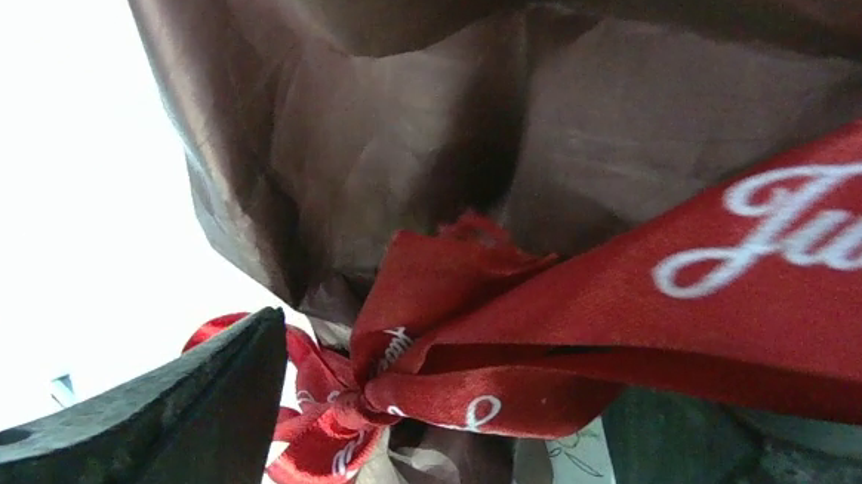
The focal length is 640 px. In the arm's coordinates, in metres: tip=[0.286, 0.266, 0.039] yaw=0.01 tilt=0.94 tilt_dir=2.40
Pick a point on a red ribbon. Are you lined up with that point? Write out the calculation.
Red ribbon: pixel (843, 252)
Spot straight below the gripper: (526, 285)
Error right in the image ≈ 0.086 m
Error up in the image ≈ 0.044 m
Image right, in the arm's axes = (cos(yaw), sin(yaw)) = (cos(0.01), sin(0.01)) = (1.000, 0.010)
Image up, in the arm's axes = (-sin(yaw), cos(yaw)) = (-0.010, 1.000)
Move = error right × image right + error up × image up = 0.086 × (1.000, 0.010) + 0.044 × (-0.010, 1.000) = (0.086, 0.045) m
Goal = tip + move = (0.286, 0.266) + (0.086, 0.045) = (0.372, 0.311) m
Distance to move = √(0.086² + 0.045²) = 0.097 m
Lined up (within 0.02 m)? 0.097 ≥ 0.02, so no
